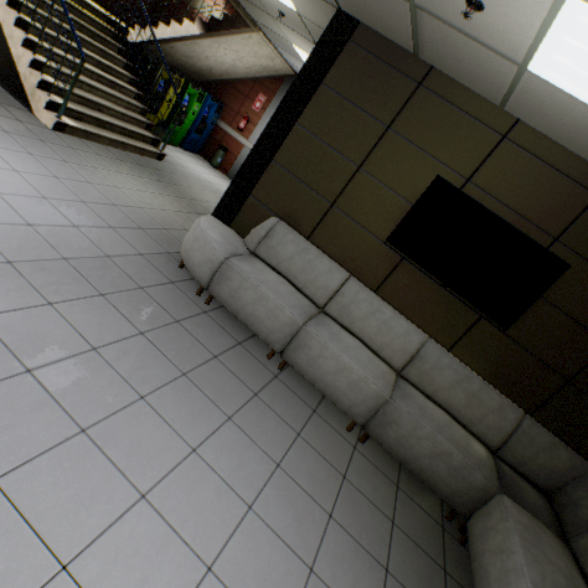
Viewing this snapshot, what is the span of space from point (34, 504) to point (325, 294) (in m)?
3.27

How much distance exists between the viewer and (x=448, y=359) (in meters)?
4.28

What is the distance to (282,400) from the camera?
147 inches

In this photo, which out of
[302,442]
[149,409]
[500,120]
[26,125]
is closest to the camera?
[149,409]

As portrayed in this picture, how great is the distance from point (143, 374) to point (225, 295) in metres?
1.48

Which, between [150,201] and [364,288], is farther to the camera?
[150,201]

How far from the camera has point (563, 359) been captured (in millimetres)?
4097

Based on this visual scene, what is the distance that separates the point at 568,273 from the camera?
398 cm

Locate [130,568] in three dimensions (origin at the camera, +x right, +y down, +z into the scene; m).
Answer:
(-0.75, 1.26, 1.81)

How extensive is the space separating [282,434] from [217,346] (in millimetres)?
1028

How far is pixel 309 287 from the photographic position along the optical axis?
4526 mm

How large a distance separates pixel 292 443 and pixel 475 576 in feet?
5.39

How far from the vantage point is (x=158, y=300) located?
3775mm

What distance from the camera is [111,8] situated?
10.3 m

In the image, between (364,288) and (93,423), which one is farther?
(364,288)

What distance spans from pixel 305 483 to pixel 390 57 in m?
4.19

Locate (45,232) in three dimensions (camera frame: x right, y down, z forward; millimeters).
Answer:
(-2292, -564, 3520)

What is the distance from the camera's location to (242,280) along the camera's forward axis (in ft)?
13.4

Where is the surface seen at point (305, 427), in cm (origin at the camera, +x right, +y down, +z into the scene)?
(9, 120, 360)

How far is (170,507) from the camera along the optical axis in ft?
7.11

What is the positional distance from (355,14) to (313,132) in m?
1.21

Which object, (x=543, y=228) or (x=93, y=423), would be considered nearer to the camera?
(x=93, y=423)

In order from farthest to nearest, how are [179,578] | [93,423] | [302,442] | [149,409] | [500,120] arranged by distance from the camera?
1. [500,120]
2. [302,442]
3. [149,409]
4. [93,423]
5. [179,578]
